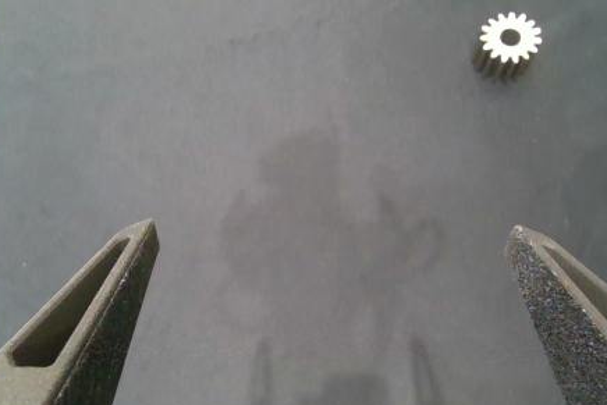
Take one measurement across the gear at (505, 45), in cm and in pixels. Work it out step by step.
Actual size ≈ 4.1 cm
Edge pixels: (479, 37), (533, 54)
Size in pixels = √((533 - 479)² + (54 - 37)²) = 57 px
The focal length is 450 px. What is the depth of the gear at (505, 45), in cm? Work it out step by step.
Depth = focal length × actual size / size in pixels = 450 × 4.1 / 57 = 32.4 cm
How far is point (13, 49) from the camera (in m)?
0.41
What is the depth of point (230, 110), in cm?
37.3
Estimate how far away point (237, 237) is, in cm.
34.8
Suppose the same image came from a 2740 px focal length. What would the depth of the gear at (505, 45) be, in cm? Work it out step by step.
Depth = focal length × actual size / size in pixels = 2740 × 4.1 / 57 = 197.1 cm
